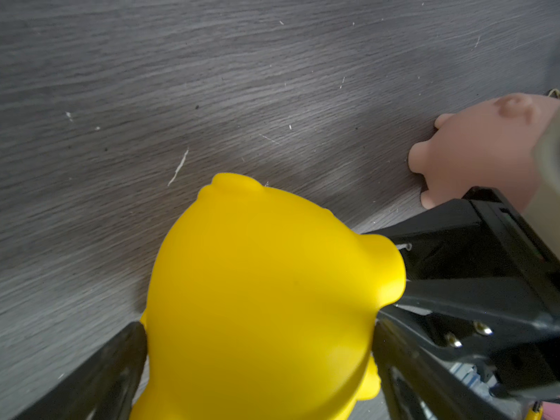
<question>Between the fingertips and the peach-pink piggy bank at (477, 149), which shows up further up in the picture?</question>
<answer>The peach-pink piggy bank at (477, 149).</answer>
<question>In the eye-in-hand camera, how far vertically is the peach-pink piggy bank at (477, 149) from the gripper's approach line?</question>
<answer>Up by 4.1 cm.</answer>
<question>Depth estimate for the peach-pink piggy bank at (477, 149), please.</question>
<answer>17.8 cm.</answer>
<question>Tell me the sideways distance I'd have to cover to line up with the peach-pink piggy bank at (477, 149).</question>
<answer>Right by 17.0 cm.</answer>
